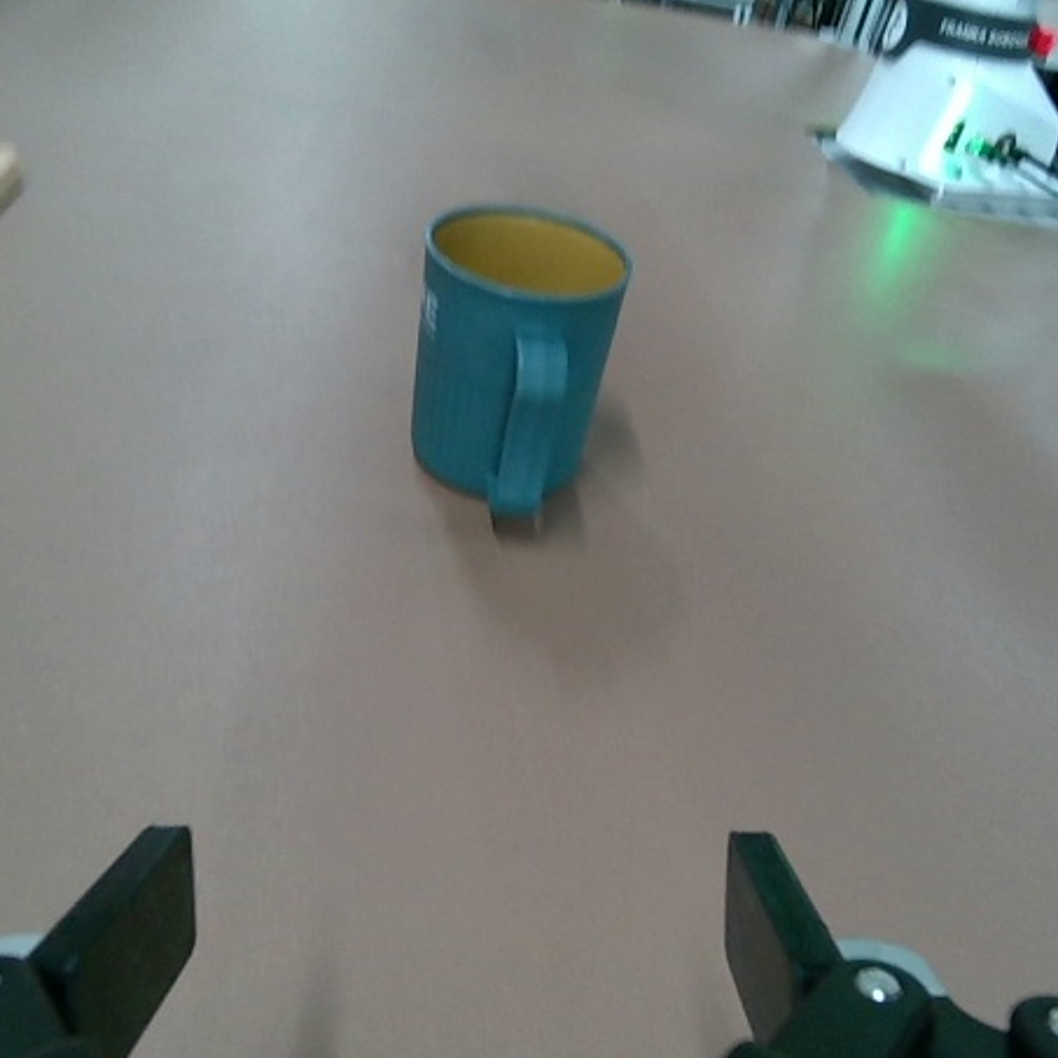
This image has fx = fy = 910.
<question>Check the length of the cup at pixel x=543, y=374.
A. 52.2 cm
B. 108.7 cm
C. 25.0 cm
D. 12.0 cm</question>
<answer>D.</answer>
<question>Grasp planning: width of the cup at pixel x=543, y=374?
A. 62.5 cm
B. 30.6 cm
C. 7.3 cm
D. 15.0 cm</question>
<answer>C.</answer>
